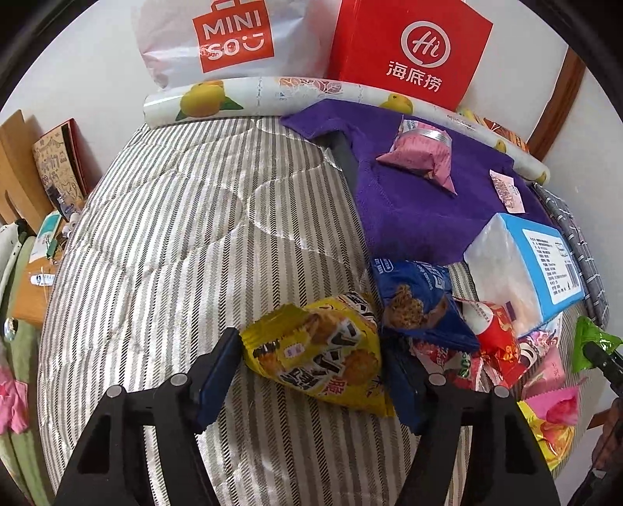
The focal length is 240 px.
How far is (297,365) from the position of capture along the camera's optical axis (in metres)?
0.09

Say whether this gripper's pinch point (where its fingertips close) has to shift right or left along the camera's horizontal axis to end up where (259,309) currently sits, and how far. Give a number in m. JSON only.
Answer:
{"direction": "left", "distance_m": 0.027}

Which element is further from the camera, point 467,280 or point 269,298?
point 467,280

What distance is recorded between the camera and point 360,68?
24.9 centimetres

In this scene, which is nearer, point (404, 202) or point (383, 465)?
point (383, 465)

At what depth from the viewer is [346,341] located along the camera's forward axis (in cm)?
8.7

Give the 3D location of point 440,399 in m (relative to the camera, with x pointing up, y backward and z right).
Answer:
(-0.042, -0.061, 0.043)

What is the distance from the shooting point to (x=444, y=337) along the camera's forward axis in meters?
0.10

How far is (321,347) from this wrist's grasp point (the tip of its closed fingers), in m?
0.04

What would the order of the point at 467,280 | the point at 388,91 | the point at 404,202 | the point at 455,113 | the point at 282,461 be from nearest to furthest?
the point at 282,461, the point at 467,280, the point at 404,202, the point at 388,91, the point at 455,113

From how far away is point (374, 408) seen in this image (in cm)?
9.9

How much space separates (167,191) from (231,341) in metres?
0.15

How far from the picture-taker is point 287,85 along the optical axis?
0.718 ft

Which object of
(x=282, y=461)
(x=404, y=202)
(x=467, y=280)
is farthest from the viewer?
(x=404, y=202)

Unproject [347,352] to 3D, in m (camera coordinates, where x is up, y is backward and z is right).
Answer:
(-0.032, -0.089, 0.015)

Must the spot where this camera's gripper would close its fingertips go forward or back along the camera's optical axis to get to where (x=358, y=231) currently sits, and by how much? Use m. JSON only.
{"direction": "forward", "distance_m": 0.046}

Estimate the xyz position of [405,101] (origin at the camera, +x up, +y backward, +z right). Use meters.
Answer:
(0.230, -0.246, 0.133)

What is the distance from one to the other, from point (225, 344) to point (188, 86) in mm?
297

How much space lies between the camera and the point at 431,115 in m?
0.26

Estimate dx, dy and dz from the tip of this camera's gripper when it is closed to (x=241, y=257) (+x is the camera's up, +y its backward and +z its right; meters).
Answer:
(0.043, -0.020, -0.042)

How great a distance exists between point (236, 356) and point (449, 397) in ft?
0.29

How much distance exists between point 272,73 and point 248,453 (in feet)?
1.18

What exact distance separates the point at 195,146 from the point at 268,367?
23.3 centimetres

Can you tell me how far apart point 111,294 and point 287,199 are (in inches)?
5.93

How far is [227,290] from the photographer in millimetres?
138

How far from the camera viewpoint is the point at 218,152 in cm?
20.8

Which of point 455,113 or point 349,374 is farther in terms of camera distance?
point 455,113
